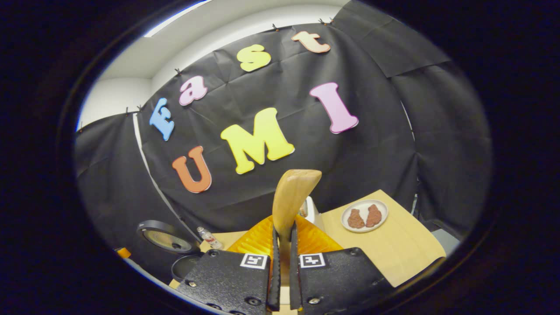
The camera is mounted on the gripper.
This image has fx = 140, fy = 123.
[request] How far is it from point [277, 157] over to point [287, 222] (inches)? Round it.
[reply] 26 in
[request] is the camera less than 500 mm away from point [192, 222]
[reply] no
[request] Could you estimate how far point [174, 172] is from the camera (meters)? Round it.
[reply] 0.79 m
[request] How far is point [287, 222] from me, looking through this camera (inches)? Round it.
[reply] 4 in
